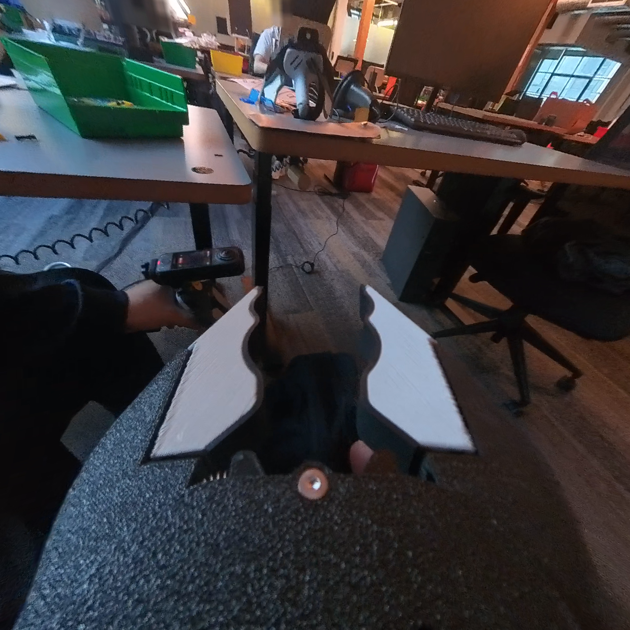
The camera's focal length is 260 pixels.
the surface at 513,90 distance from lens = 16.2 ft
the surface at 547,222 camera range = 3.3 ft
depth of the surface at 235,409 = 0.2 ft
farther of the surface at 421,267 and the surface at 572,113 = the surface at 572,113
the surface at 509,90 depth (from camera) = 16.1 ft
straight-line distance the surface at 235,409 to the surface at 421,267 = 4.4 ft
